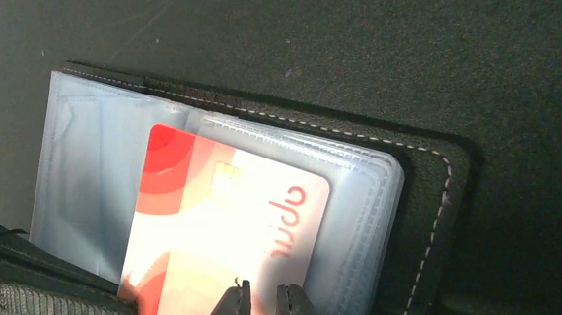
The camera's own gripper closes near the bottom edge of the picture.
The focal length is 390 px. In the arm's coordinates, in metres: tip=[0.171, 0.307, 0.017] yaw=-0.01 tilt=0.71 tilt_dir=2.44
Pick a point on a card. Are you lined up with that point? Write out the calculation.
Card: pixel (225, 213)
Going straight down, the gripper lands at: (271, 302)
Gap right in the picture: about -0.013 m
Gap up in the picture: about 0.023 m
Picture right, in the arm's axes = (cos(yaw), sin(yaw)) = (cos(-0.01), sin(-0.01)) = (1.000, -0.010)
Picture up, in the arm's axes = (-sin(yaw), cos(yaw)) = (0.010, 1.000)
Move = gap right * picture right + gap up * picture up = -0.013 * (1.000, -0.010) + 0.023 * (0.010, 1.000) = (-0.013, 0.023) m
Goal = tip + move = (0.171, 0.307) + (-0.013, 0.023) = (0.158, 0.330) m
Distance to move = sqrt((-0.013)^2 + 0.023^2) = 0.026 m
Lined up (within 0.02 m)? 0.026 >= 0.02, so no
